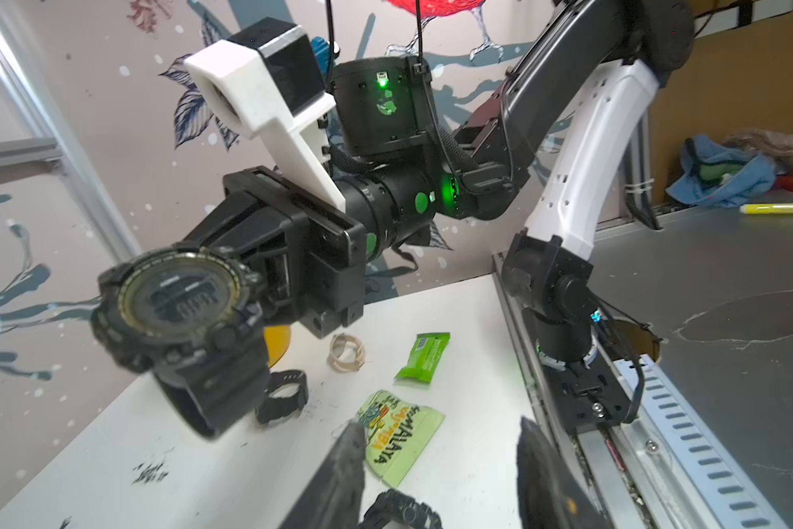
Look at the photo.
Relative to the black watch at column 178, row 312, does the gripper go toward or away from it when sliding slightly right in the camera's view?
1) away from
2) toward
1
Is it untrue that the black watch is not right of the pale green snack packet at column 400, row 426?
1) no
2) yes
1
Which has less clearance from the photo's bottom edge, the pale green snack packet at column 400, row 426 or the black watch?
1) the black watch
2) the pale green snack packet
2
